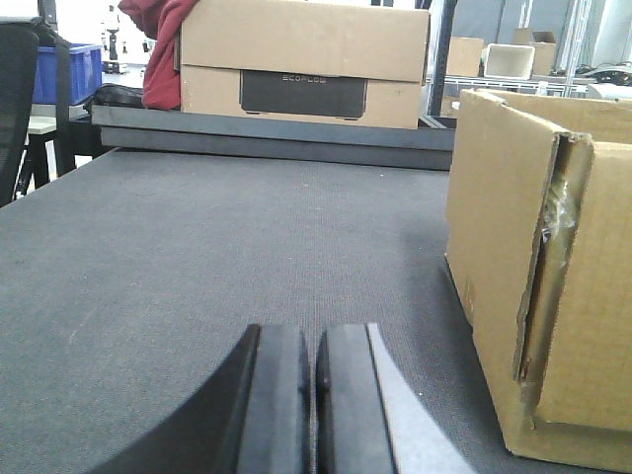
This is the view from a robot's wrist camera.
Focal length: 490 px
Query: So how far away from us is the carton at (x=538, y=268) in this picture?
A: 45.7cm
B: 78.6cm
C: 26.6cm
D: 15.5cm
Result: C
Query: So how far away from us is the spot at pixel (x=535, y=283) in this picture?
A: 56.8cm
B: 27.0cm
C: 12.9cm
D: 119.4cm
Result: B
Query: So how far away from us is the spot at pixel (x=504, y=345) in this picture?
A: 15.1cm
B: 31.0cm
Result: B
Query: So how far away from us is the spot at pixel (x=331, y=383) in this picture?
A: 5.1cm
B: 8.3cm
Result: B
